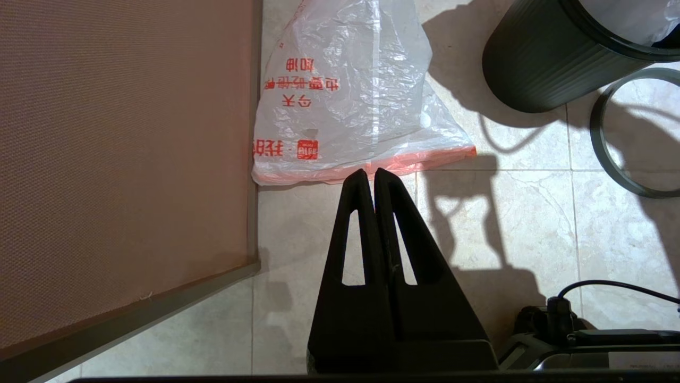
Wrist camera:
What's the length of the vector from the new bag at 350,90 to the spot at 281,205? (Unit: centimeters) No need to be exact. Answer in JSON. -> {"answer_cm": 25}
Is distance camera to the new bag at 350,90 smaller than 120 cm? Answer in JSON. -> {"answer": true}
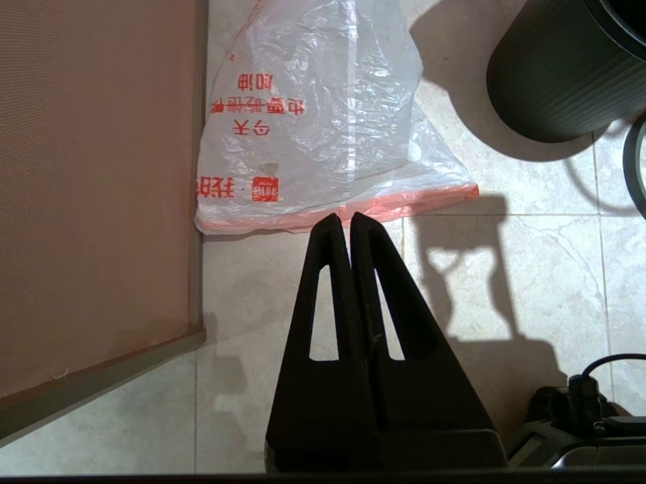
What's the length of the vector from the new bag at 314,134 to the black bin wall at 556,73? (Unit: centimeters) No need to be exact. Answer in JSON. -> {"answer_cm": 30}
Is distance camera to the black bin wall at 556,73 smaller than 83 cm? Answer in JSON. -> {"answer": true}
